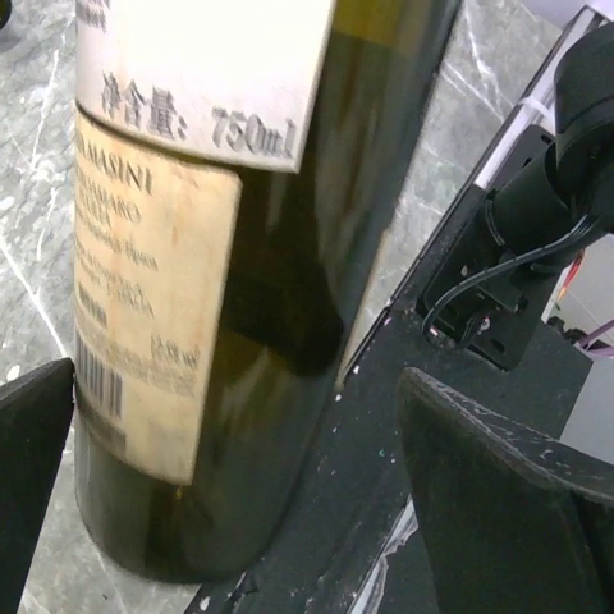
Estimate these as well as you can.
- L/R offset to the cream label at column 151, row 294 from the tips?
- 0.014 meters left.
